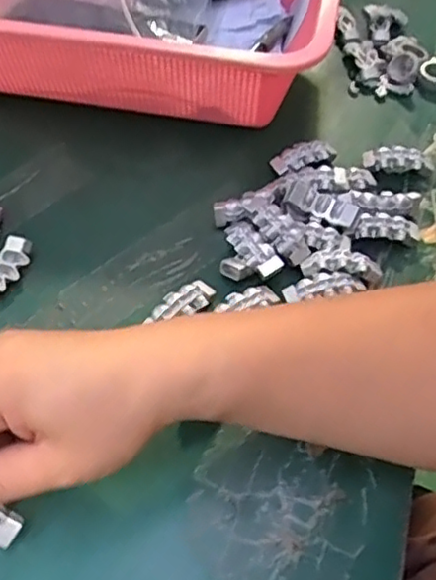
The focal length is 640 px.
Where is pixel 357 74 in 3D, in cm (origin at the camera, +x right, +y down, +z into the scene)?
(11.0, -17.2, 51.4)

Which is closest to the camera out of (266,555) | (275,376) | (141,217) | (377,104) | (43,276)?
(275,376)

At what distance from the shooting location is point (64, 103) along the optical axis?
0.480 meters

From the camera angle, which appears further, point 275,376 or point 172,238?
point 172,238

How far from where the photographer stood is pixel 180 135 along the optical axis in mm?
476

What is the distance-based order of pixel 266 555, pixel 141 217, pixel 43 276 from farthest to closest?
1. pixel 141 217
2. pixel 43 276
3. pixel 266 555

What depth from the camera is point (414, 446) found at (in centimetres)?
30.3

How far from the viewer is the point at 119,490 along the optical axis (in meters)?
0.312

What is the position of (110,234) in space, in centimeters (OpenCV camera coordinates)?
(-7.0, -3.6, 41.0)

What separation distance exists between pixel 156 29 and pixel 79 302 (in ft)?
0.738

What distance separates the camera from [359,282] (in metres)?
0.387

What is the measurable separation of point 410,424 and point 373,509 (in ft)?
0.175

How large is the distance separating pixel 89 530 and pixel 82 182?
0.772ft

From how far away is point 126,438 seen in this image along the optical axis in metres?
0.256

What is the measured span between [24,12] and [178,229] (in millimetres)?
224

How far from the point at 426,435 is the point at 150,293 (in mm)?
173

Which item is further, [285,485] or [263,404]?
[285,485]

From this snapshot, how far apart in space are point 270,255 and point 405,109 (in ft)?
0.658

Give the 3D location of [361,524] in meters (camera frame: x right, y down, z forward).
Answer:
(0.069, 0.113, 0.314)

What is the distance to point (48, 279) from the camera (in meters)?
0.385

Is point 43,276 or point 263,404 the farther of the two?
point 43,276

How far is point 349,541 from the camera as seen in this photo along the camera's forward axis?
0.308 m

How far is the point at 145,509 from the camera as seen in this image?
0.308m
